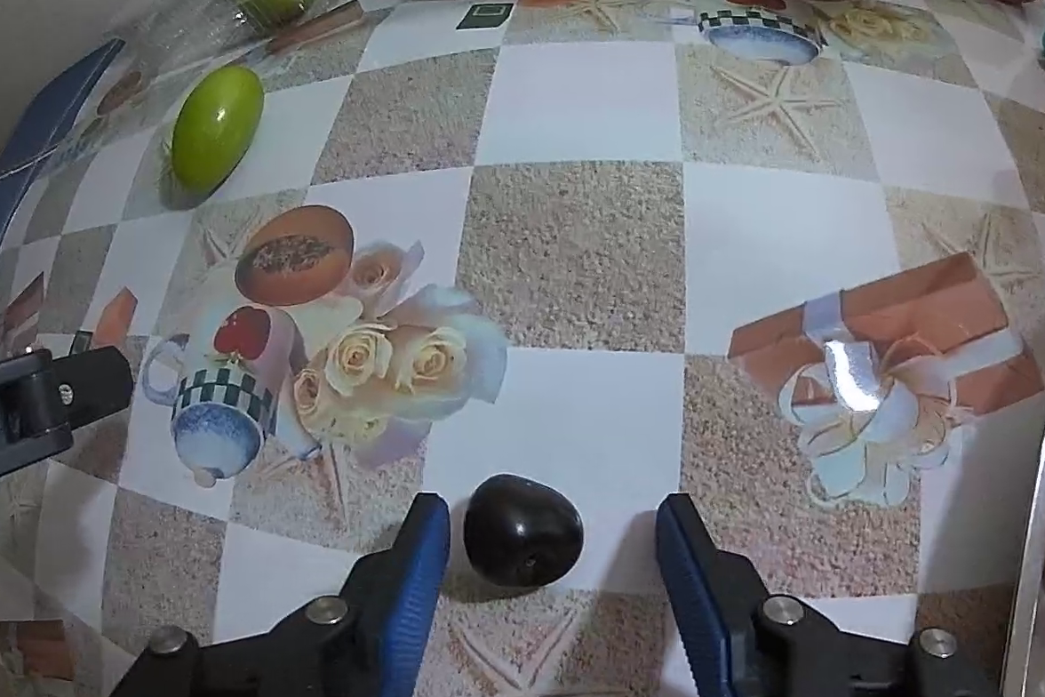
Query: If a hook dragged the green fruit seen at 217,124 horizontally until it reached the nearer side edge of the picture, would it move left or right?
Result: left
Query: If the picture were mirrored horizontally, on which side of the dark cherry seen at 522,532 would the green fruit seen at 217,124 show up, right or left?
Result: right
